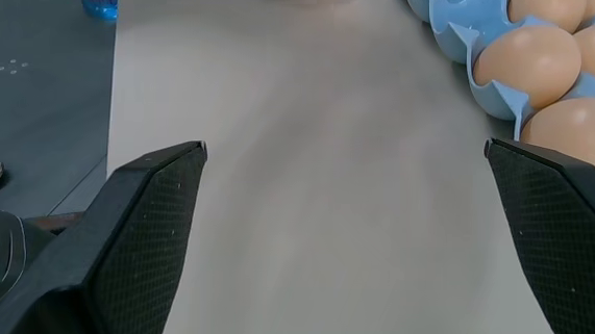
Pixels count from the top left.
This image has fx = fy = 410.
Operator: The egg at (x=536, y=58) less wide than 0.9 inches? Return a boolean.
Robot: False
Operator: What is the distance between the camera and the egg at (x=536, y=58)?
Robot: 7.6 inches
